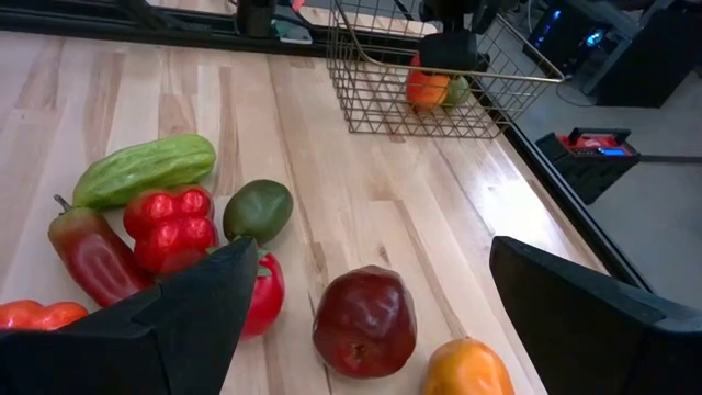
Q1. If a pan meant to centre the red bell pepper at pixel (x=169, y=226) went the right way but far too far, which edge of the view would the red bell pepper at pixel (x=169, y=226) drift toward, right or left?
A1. right

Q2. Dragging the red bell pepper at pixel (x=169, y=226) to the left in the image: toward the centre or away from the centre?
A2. away from the centre

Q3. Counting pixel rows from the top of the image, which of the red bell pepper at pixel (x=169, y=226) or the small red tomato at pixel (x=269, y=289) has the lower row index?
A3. the red bell pepper

